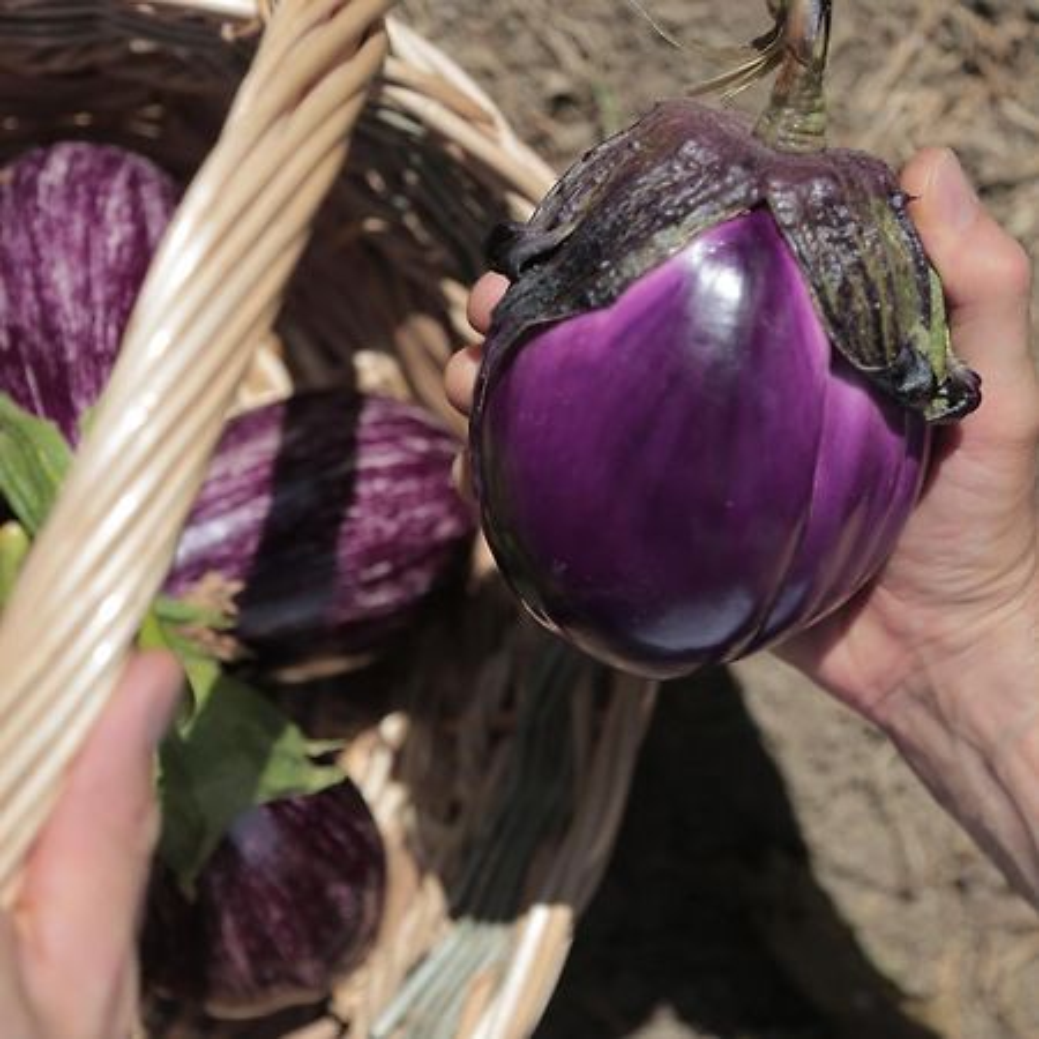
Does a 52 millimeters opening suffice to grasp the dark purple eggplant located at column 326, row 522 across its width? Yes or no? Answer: no
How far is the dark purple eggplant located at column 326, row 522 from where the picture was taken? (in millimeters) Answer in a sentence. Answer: The scene depth at the dark purple eggplant located at column 326, row 522 is 888 millimeters.
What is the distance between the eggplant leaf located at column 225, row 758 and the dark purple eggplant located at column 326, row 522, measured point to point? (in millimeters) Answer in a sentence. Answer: Going straight from the eggplant leaf located at column 225, row 758 to the dark purple eggplant located at column 326, row 522 covers 90 millimeters.
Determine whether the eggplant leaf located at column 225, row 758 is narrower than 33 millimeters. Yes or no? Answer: no
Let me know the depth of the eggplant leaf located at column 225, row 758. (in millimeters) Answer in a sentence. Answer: Measured from the camera, the eggplant leaf located at column 225, row 758 is 845 millimeters away.
